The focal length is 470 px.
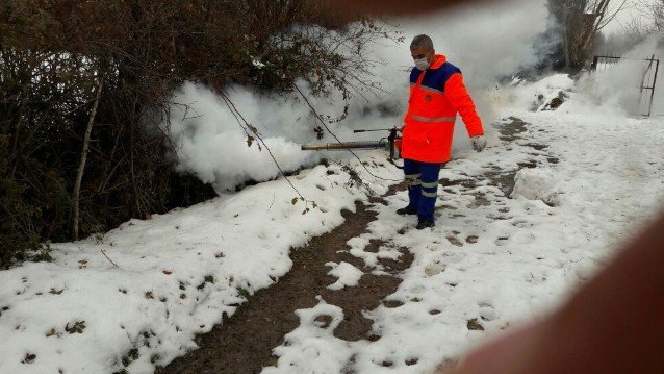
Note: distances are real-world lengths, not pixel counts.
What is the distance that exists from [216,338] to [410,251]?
2.01 metres

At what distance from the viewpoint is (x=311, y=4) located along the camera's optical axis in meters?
6.80

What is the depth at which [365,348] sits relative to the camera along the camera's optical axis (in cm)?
301

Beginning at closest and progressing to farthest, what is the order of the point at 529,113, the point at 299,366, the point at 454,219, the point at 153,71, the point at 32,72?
the point at 299,366 → the point at 32,72 → the point at 153,71 → the point at 454,219 → the point at 529,113

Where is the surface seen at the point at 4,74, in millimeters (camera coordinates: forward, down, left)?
(3296, -789, 2297)

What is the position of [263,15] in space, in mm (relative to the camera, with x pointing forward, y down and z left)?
(6305, -2309, 917)

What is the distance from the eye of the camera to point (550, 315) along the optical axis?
1.82 ft

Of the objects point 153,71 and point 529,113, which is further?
point 529,113

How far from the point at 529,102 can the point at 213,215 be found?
17229mm

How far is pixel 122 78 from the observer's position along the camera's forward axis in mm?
4459

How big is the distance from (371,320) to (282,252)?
1165 mm

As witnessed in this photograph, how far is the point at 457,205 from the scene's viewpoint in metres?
5.53

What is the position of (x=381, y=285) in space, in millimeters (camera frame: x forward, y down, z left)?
(3855, 812, -406)

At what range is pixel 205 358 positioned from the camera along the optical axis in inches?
119

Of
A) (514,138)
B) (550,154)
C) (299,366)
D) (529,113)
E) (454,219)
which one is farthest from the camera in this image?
(529,113)

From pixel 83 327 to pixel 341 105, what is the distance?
17.6 ft

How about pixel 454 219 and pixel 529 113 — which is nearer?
pixel 454 219

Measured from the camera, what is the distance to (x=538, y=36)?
17783 mm

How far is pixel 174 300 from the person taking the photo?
128 inches

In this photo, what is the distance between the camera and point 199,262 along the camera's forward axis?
3697 millimetres

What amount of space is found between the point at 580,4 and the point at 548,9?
3.19 metres

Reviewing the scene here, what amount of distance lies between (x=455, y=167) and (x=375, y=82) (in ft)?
6.65

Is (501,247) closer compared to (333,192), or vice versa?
(501,247)
